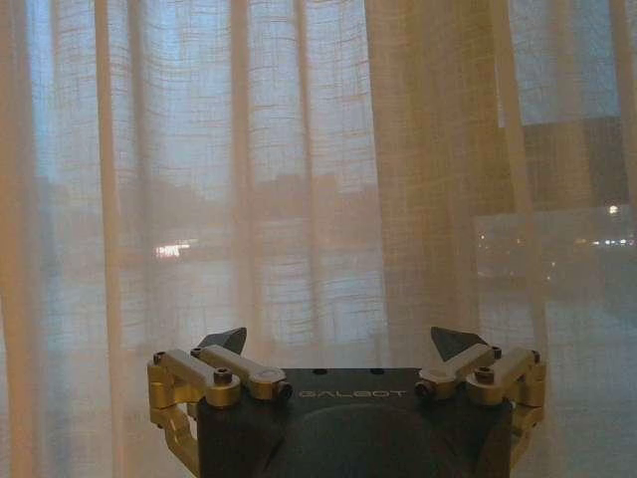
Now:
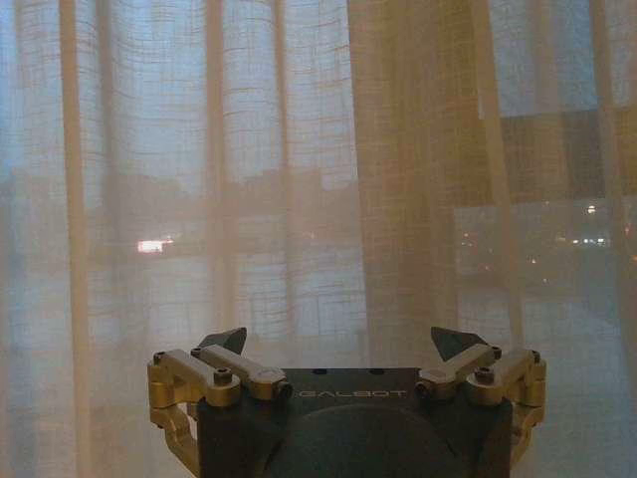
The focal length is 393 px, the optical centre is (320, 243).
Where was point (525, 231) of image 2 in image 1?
[547, 239]
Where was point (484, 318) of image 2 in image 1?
[507, 325]
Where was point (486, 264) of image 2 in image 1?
[508, 272]
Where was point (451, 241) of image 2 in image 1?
[473, 249]
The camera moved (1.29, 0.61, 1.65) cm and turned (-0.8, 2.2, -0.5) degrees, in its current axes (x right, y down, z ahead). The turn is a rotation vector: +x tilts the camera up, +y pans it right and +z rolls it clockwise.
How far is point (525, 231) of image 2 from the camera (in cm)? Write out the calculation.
Match in image 1: (547, 239)
Lens distortion: small
Without the rotation = (547, 239) rotated by (0.8, -2.2, 0.5) degrees = (527, 236)
Disparity in y = 236 - 231 = 5 px, too small to triangulate
Depth: about 59.9 cm
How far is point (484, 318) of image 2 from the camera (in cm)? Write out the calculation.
Match in image 1: (507, 325)
Lens distortion: small
Without the rotation = (507, 325) rotated by (0.8, -2.2, 0.5) degrees = (488, 319)
Disparity in x = 488 - 484 = 4 px, too small to triangulate
Depth: about 61.3 cm
